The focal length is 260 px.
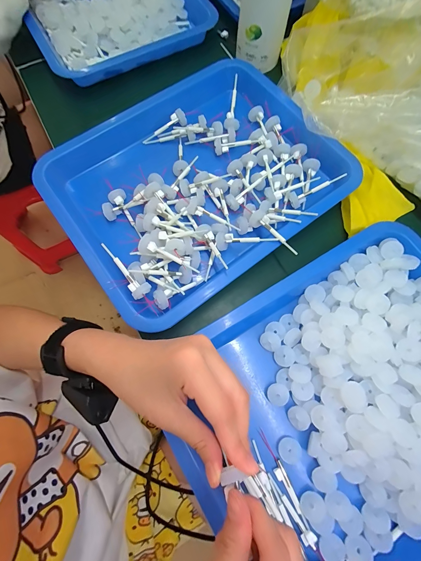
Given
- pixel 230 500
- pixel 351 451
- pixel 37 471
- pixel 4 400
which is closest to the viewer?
pixel 230 500

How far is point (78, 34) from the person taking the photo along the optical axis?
0.414 m

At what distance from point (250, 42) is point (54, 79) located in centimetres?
33.8

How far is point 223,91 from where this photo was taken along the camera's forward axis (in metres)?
0.379

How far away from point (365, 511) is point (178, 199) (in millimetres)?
365

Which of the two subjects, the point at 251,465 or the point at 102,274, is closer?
the point at 251,465

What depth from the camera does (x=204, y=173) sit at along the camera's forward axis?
32.2cm

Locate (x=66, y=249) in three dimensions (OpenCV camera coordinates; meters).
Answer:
(-0.550, -0.120, 0.983)

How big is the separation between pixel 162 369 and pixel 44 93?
1.819ft

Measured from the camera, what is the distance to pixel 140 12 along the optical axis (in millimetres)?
408

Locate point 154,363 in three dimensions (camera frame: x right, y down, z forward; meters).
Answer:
(-0.039, 0.059, 0.181)

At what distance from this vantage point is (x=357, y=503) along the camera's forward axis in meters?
0.235

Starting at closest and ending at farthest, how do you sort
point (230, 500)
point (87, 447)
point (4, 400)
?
point (230, 500), point (4, 400), point (87, 447)

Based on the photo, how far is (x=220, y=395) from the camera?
169mm

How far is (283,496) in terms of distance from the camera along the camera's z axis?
23.2 cm

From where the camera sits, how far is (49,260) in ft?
3.317

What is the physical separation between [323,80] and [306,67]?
0.110ft

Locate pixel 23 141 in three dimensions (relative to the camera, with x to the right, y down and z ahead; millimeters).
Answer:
(-460, -341, 630)

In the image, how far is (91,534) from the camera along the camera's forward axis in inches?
12.18

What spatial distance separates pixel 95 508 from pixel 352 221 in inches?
18.69

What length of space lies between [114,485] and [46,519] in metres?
0.103

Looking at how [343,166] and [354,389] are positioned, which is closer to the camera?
[354,389]
